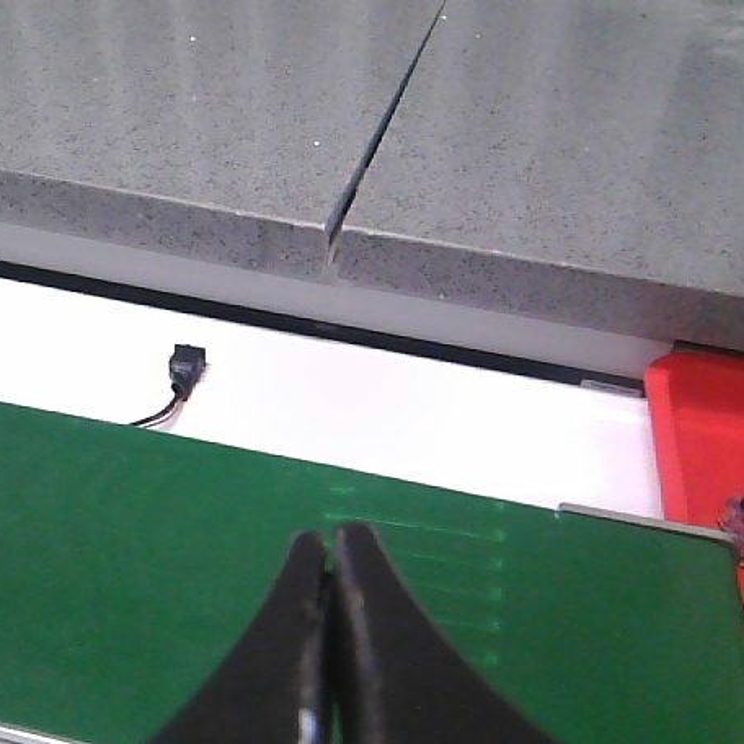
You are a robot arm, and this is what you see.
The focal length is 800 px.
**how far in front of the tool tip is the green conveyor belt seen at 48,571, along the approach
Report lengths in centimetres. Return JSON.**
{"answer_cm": 18.1}

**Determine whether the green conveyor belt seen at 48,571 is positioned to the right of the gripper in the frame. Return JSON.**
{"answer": false}

